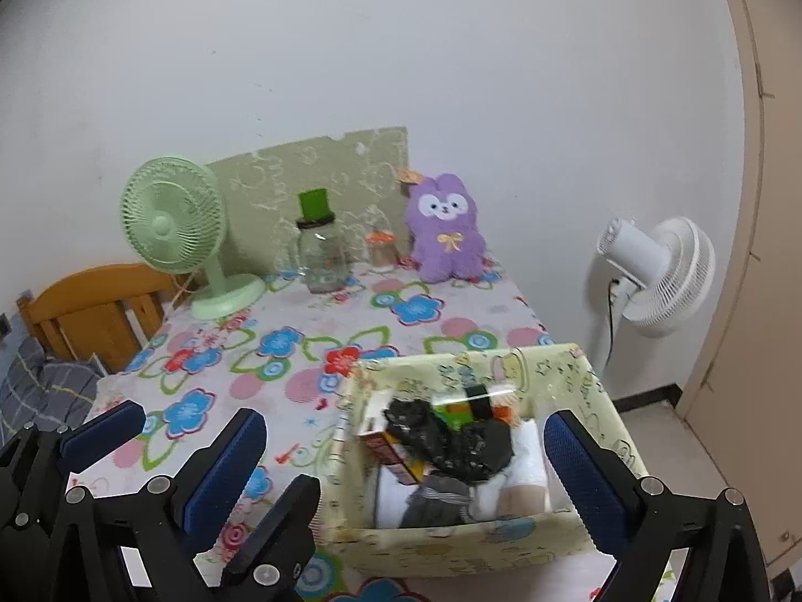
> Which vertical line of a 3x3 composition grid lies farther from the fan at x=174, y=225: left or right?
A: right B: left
A: right
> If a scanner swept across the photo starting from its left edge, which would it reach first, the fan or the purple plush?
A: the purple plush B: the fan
B: the fan
